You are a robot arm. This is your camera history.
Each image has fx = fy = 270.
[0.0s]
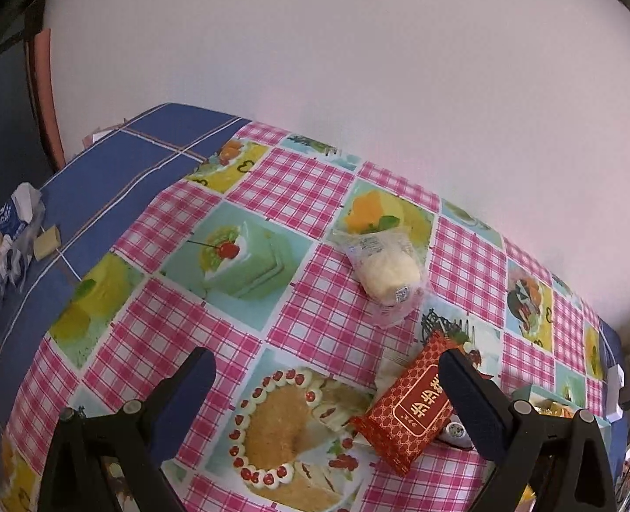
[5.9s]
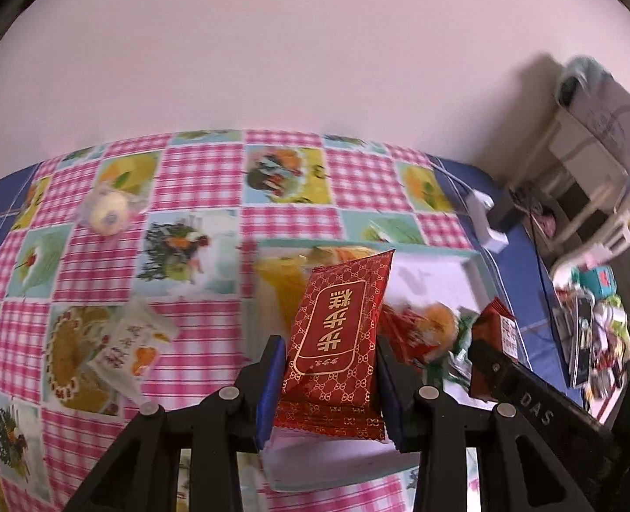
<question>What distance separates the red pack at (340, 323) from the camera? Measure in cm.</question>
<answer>~11.4cm</answer>
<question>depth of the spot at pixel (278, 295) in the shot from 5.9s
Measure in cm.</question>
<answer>~22.0cm</answer>
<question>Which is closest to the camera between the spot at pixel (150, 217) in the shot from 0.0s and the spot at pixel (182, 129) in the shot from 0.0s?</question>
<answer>the spot at pixel (150, 217) in the shot from 0.0s</answer>
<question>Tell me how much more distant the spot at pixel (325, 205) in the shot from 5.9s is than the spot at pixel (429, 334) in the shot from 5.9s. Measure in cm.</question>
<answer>~13.5cm</answer>
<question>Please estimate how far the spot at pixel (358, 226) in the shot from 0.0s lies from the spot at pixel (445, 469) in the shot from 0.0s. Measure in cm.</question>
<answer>~26.6cm</answer>
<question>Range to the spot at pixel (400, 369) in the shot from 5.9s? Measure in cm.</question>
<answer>~8.6cm</answer>
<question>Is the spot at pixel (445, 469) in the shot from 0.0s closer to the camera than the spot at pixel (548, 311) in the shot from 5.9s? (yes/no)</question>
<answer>yes</answer>
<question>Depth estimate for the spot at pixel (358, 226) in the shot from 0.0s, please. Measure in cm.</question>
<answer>~29.9cm</answer>
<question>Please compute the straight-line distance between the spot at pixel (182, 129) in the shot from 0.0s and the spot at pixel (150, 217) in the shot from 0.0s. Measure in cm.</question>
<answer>~21.1cm</answer>
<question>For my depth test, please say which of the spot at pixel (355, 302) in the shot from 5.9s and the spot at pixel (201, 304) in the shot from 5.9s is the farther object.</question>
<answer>the spot at pixel (201, 304) in the shot from 5.9s</answer>
